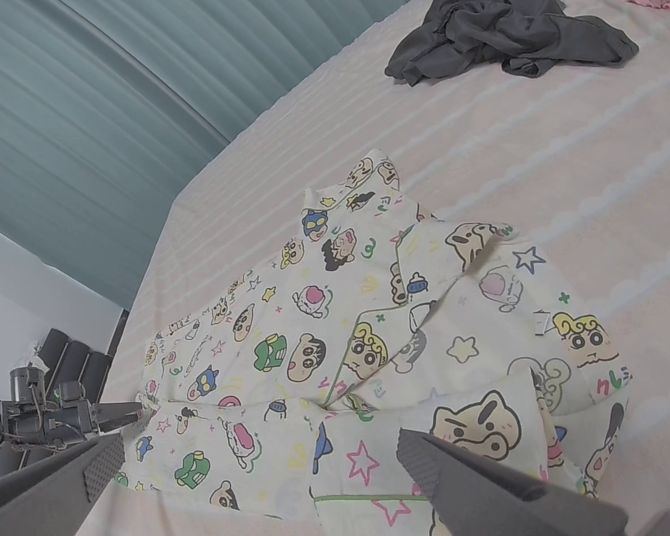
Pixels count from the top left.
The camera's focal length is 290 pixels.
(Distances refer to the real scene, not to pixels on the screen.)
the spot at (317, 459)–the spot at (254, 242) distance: 394 millimeters
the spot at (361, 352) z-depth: 244 millimeters
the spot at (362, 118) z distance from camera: 554 millimeters
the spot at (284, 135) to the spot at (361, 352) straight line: 717 millimeters
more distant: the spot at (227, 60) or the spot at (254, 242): the spot at (227, 60)
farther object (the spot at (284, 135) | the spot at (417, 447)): the spot at (284, 135)
